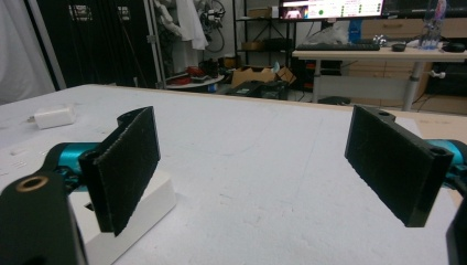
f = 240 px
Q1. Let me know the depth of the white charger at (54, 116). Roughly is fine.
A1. approximately 39 cm

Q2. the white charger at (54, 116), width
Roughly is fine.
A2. approximately 4 cm

